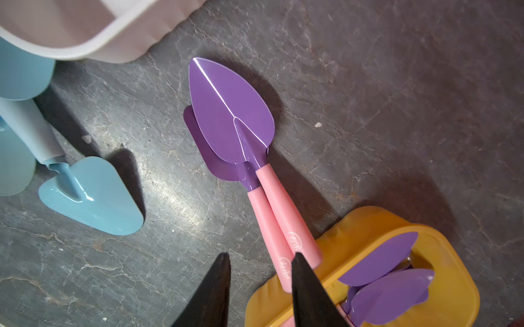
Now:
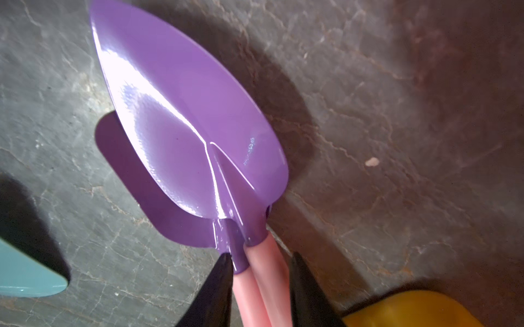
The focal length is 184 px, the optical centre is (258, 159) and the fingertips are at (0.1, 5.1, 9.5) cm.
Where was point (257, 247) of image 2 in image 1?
[263, 167]
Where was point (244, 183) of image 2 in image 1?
[254, 137]
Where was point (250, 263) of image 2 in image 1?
[260, 180]
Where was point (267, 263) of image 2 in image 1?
[269, 176]
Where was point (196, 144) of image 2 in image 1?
[229, 119]
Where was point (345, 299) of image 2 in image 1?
[321, 221]
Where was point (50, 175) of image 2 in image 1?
[148, 145]
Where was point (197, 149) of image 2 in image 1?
[229, 122]
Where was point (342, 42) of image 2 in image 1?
[293, 68]
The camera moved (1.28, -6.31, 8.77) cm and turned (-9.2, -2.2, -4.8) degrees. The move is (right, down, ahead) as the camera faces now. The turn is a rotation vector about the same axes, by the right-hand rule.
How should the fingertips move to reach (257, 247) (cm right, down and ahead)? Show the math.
In image 1: (263, 167)
Lens distortion: small
Corrected for the turn = (263, 167) rotated by (9.2, 2.2, 4.8) degrees = (271, 138)
Disparity in y = 138 - 247 = -109 px
Pixels from centre = 138 - 159 = -21 px
Depth = (focal length * move down - pixels from centre * move ahead) / disparity = (184 * (-6.31) - (-21) * 8.77) / (-109) = (-1161.04 - (-184.17)) / (-109) = -976.87 / (-109) = 9.0 cm
Right of the camera ≈ 0.0 cm
Down from the camera ≈ 4.0 cm
From the fingertips = (right, down, depth) - fingertips = (0.0, 4.0, 9.0) - (0.1, 5.1, 9.5) = (-0.1, -1.1, -0.5) cm
Would closing now pinch that exact spot? maybe
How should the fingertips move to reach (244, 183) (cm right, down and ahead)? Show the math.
In image 1: (254, 137)
Lens distortion: small
Corrected for the turn = (254, 137) rotated by (9.2, 2.2, 4.8) degrees = (264, 106)
Disparity in y = 106 - 183 = -77 px
Pixels from centre = 106 - 159 = -53 px
Depth = (focal length * move down - pixels from centre * move ahead) / disparity = (184 * (-6.31) - (-53) * 8.77) / (-77) = (-1161.04 - (-464.81)) / (-77) = -696.23 / (-77) = 9.0 cm
Right of the camera = (x - centre x) * depth / focal length = (244 - 258) * 9.0 / 184 = -0.7 cm
Down from the camera = (y - centre y) * depth / focal length = (183 - 159) * 9.0 / 184 = 1.2 cm
From the fingertips = (right, down, depth) - fingertips = (-0.7, 1.2, 9.0) - (0.1, 5.1, 9.5) = (-0.8, -3.9, -0.5) cm
Would closing now pinch that exact spot? no
